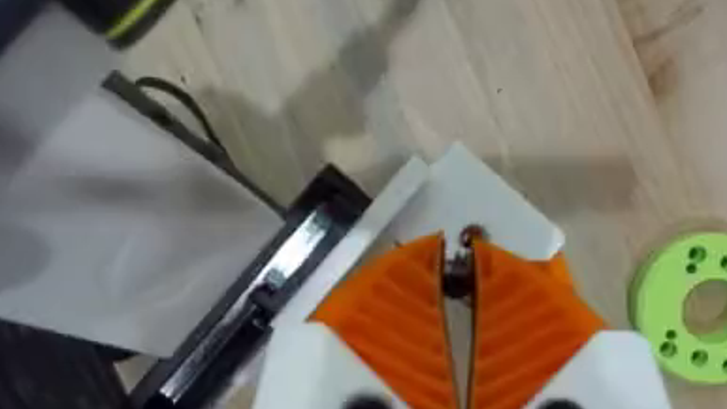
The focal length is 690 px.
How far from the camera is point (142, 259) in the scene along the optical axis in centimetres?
18.7

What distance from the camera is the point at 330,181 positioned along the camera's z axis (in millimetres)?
223

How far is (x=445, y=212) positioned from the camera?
9.20 inches

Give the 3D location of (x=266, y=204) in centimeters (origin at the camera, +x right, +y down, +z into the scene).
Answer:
(-3.0, 0.0, 22.3)

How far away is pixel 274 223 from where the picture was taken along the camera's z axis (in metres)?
0.222

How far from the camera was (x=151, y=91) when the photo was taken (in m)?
0.420

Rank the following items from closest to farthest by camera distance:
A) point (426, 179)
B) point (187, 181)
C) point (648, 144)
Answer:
point (187, 181) → point (426, 179) → point (648, 144)

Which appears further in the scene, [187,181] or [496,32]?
[496,32]

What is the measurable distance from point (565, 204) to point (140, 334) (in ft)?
0.885

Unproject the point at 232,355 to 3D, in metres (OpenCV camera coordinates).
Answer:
(-0.041, 0.049, 0.226)

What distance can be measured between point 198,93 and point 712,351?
0.332 m

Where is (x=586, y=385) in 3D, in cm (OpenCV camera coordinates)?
(4.7, 3.9, 14.1)

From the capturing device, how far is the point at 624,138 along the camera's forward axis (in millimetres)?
391

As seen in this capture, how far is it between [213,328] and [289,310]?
0.024 metres

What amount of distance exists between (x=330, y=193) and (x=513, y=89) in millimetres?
208

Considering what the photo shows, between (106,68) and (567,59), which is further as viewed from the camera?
(567,59)

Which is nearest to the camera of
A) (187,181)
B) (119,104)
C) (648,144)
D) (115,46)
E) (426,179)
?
(115,46)

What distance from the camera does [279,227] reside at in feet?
0.735

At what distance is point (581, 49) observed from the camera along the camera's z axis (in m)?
0.391

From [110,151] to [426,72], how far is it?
261mm

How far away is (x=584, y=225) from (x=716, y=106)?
103 mm

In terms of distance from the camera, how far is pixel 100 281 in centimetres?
18.1

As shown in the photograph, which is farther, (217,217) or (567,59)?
(567,59)
